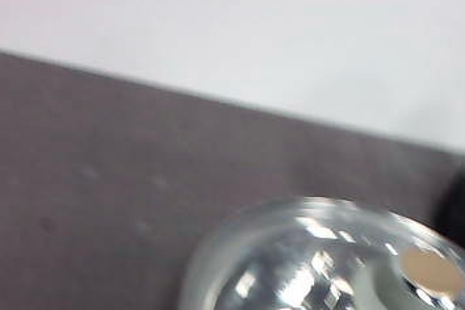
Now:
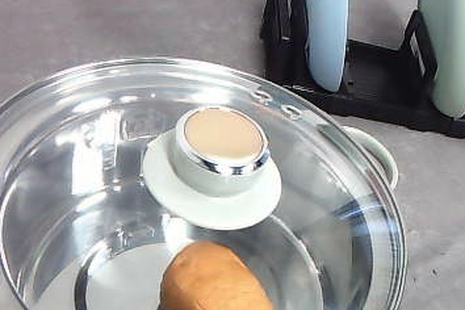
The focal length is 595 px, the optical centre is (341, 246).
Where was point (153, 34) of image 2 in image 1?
[343, 200]
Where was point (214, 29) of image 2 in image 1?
[395, 207]
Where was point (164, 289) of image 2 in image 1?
out of view
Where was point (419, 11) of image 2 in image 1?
out of view
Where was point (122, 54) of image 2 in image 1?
hidden
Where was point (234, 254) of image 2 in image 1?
out of view
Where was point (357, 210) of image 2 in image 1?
out of view
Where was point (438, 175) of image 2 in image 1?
out of view
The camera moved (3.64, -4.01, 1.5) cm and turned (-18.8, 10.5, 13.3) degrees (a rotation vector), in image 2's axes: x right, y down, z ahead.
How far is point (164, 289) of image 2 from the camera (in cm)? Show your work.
In image 1: out of view, so can't triangulate
Estimated depth ≈ 34.8 cm
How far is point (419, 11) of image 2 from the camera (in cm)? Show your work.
In image 1: out of view, so can't triangulate
Estimated depth ≈ 67.2 cm
